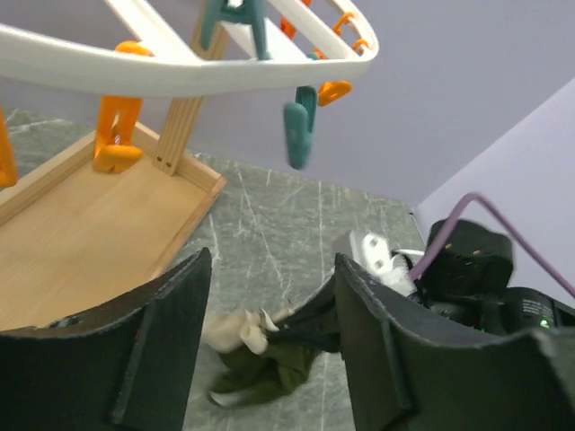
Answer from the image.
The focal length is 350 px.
Question: I need to know: is pixel x=50, y=80 over 20 cm from the camera? Reply YES or NO.
Answer: NO

Question: What is the Euclidean distance between pixel x=465, y=74 and pixel x=296, y=303, in cm? Just the number.
Answer: 59.9

Question: Is it the case that pixel x=296, y=303 is closer to the camera than pixel x=61, y=294? Reply YES or NO.
Answer: NO

Question: What's the 3D distance pixel x=199, y=245 to pixel x=61, y=294, in cm? Just the number.
Answer: 22.9

Question: How far away does pixel x=465, y=74 sit from the point where this was shot, in cm? Just the number.
Answer: 74.3

Question: Which has the larger depth value, pixel x=127, y=386 or pixel x=199, y=245?
Answer: pixel x=199, y=245

Question: depth of pixel x=23, y=76
(Unit: cm) Just the number.
Answer: 11.3

